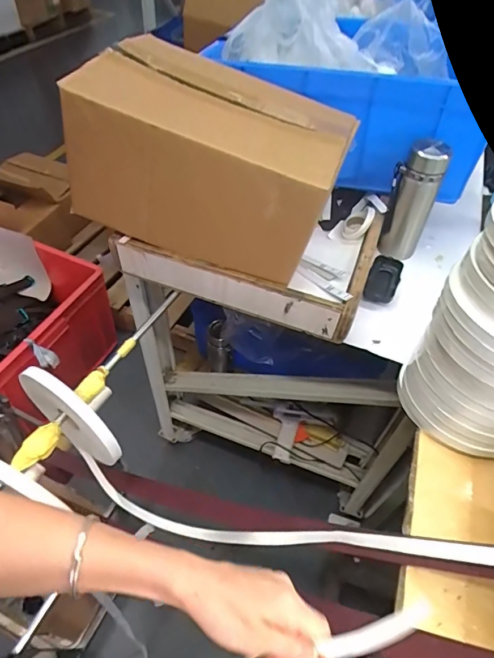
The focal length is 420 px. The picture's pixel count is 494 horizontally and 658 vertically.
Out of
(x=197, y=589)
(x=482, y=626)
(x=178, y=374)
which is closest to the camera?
(x=197, y=589)

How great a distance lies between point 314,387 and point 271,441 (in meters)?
0.31

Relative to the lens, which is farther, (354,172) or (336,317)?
(354,172)

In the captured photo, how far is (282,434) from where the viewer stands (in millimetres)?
1093

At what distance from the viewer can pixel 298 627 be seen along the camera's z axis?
0.994 ft

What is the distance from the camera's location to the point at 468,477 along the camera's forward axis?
500 mm

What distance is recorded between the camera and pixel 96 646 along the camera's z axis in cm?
102.7

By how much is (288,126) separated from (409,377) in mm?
390

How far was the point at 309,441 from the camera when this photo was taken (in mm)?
1085

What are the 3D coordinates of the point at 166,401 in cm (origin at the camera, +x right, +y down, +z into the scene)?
(-23.1, 20.8, 121.0)

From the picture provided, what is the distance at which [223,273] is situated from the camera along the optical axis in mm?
623

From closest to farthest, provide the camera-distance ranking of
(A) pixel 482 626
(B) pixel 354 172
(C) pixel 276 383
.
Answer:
(A) pixel 482 626 → (B) pixel 354 172 → (C) pixel 276 383

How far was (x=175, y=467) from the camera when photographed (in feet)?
4.50

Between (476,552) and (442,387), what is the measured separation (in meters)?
0.17

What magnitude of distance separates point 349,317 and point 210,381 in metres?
0.50

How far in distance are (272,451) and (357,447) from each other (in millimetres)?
223

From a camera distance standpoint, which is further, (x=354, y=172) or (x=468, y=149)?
(x=354, y=172)

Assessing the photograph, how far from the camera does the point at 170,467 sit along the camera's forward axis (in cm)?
137.4

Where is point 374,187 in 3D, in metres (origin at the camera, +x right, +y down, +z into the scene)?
(0.244, -0.270, 0.801)

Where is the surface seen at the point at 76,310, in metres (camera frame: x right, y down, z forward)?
(-0.524, -0.057, 1.294)

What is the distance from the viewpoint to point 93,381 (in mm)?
574

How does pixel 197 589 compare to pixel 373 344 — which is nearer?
pixel 197 589

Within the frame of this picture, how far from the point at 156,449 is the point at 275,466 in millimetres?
393
